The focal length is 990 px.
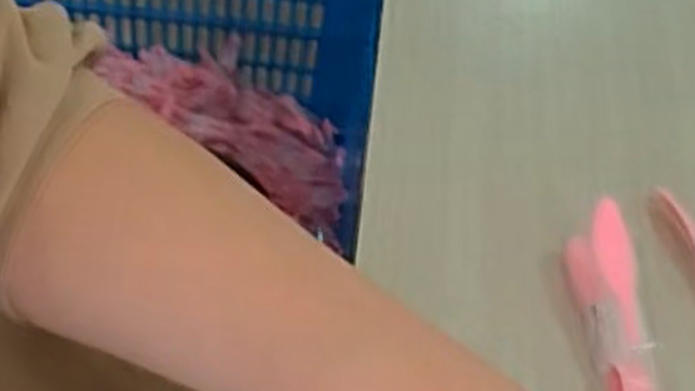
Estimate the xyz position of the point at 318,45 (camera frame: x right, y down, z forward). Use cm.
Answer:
(-3.2, -16.5, 109.1)

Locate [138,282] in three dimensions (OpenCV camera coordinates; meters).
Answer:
(-0.066, 0.028, 0.313)

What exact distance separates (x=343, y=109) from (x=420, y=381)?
0.878m

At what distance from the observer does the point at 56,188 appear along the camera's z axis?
0.319 metres

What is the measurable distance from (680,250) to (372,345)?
164mm

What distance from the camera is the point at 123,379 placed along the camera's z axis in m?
0.445

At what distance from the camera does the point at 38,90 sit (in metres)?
0.319

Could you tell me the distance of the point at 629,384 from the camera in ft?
1.185

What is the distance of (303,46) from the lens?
109.6cm

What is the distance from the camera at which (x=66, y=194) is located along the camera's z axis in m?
0.318

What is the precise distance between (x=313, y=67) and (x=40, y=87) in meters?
0.806

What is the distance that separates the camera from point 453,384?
28.8 cm

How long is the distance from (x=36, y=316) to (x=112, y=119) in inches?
2.80

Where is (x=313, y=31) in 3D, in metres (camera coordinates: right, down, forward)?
(-0.037, -0.178, 1.078)

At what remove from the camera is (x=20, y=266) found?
324 mm

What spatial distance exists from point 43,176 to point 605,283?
20.2 centimetres

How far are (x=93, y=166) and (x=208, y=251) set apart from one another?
0.159 feet

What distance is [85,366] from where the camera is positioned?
1.455ft
